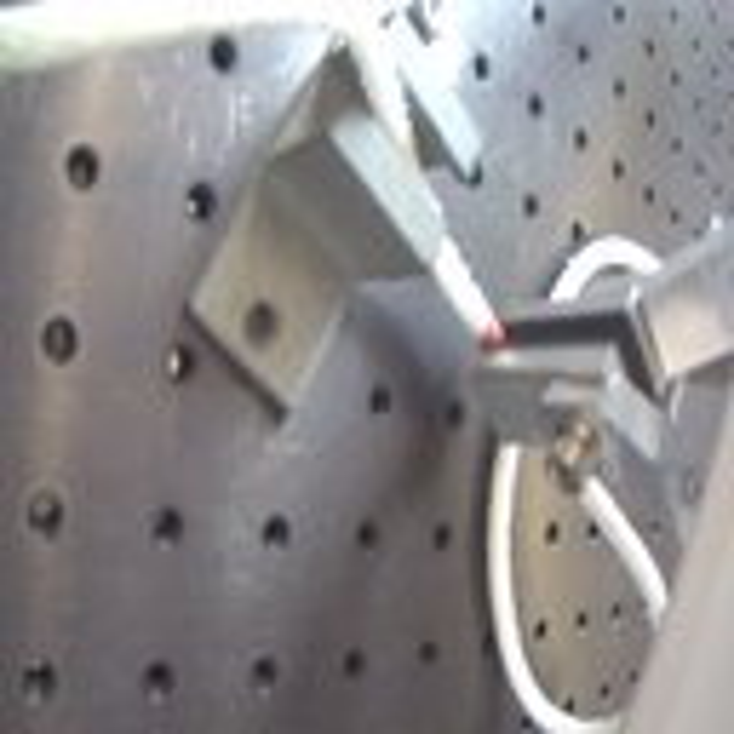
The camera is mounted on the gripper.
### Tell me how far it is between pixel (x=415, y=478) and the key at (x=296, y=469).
I can't tell, because I don't see any key.

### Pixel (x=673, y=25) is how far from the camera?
about 0.234 m

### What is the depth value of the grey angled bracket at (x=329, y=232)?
about 0.123 m

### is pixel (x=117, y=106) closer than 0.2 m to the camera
yes

